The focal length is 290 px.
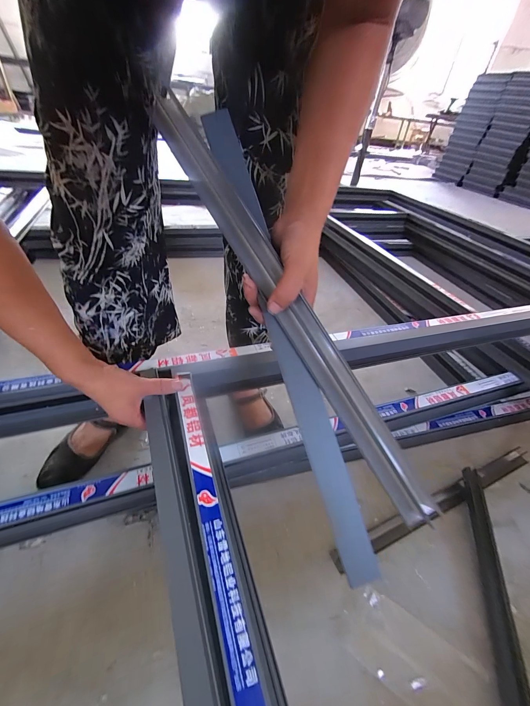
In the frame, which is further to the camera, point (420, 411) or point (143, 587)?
point (420, 411)

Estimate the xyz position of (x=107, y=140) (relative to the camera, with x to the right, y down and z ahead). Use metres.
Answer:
(-0.191, -0.258, 0.357)

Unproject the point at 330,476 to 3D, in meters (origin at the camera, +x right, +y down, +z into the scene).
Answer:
(0.071, 0.134, 0.318)

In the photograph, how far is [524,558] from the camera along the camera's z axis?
21.96 inches

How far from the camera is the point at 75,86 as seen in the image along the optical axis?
32.8cm

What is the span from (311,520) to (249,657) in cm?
35.3

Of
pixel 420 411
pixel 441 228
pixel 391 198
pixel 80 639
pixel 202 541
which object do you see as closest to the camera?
pixel 202 541

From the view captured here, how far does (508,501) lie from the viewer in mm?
640

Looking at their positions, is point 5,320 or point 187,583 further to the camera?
point 5,320

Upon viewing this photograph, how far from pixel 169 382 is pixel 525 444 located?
89.1cm

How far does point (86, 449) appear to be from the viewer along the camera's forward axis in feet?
1.921

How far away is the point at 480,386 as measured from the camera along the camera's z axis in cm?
73.2

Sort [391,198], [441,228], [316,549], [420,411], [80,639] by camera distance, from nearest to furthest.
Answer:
1. [80,639]
2. [316,549]
3. [420,411]
4. [441,228]
5. [391,198]

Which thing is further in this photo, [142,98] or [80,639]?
[80,639]

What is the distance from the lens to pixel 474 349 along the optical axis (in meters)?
0.916

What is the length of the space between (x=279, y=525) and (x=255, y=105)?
682 millimetres

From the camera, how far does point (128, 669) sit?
40.1cm

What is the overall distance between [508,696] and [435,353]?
78.0 cm

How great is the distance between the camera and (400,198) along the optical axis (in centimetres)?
189.4

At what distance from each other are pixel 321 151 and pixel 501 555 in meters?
0.738

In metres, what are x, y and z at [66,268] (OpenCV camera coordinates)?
(-0.293, -0.124, 0.434)

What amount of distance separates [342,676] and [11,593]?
0.504 metres

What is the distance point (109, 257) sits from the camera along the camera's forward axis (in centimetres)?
44.0
